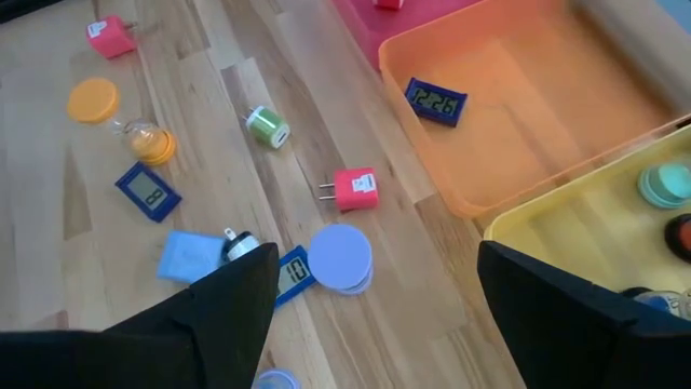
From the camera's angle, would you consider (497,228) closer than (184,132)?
Yes

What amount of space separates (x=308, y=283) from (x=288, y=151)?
0.142 m

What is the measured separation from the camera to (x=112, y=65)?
1.431 feet

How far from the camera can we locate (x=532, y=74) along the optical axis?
0.382 meters

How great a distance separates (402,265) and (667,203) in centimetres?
24.8

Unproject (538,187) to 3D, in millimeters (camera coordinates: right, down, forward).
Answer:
(183, -7, 341)

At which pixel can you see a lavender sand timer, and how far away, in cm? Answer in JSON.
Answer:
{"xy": [341, 257], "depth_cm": 23.5}

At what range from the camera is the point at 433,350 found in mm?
302

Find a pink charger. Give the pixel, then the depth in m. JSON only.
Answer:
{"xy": [356, 189], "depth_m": 0.320}

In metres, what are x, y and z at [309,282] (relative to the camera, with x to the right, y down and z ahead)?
(-0.039, 0.081, 0.319)

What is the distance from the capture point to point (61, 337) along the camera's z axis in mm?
35

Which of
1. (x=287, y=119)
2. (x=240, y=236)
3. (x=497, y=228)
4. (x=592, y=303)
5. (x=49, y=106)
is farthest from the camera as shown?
(x=49, y=106)

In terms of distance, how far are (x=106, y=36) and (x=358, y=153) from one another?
1.104 ft

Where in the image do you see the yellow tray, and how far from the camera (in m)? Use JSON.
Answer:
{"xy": [605, 232], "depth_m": 0.321}

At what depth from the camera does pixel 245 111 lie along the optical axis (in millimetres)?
398

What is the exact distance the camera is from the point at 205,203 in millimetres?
364

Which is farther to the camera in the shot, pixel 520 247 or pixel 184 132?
pixel 184 132

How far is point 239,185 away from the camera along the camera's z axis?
0.368m

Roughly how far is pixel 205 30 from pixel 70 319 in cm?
35.8

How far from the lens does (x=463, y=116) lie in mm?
373
